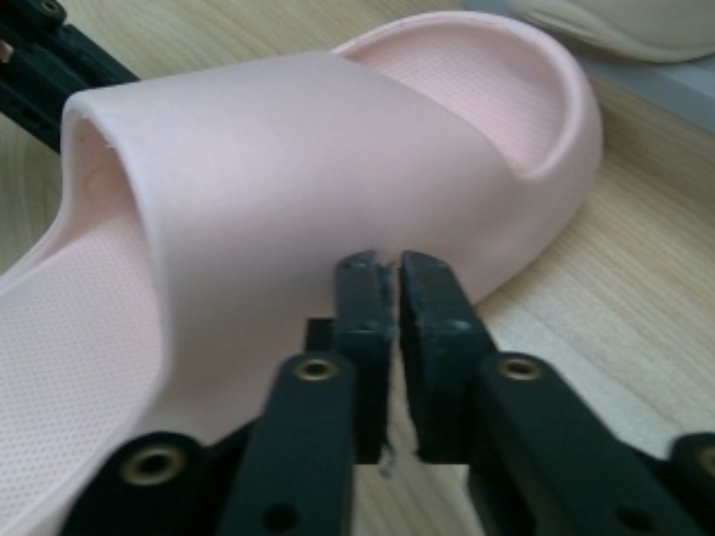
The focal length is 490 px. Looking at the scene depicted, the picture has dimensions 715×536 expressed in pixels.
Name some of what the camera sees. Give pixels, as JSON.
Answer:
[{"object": "strap", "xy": [325, 144]}]

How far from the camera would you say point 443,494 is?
125 millimetres

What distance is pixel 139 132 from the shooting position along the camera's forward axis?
0.325ft

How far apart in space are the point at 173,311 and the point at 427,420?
5.4 centimetres

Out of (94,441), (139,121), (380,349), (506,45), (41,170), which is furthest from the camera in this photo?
(41,170)

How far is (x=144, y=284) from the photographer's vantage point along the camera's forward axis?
5.65 inches

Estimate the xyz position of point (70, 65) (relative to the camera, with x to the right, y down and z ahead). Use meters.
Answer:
(-0.099, -0.070, 0.165)

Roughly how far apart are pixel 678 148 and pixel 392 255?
123mm

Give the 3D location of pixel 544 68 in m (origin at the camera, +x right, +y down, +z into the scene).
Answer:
(0.052, -0.056, 0.136)

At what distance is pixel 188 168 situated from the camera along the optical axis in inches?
3.64

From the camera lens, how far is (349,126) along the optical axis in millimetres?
108

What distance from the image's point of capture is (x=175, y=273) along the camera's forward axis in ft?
0.276

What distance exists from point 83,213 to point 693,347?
17.9 cm

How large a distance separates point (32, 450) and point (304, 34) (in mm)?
204

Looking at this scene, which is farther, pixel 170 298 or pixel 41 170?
pixel 41 170

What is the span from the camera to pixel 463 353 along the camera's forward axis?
0.241 ft

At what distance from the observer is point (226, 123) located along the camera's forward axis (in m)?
0.106

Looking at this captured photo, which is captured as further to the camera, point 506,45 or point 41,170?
point 41,170
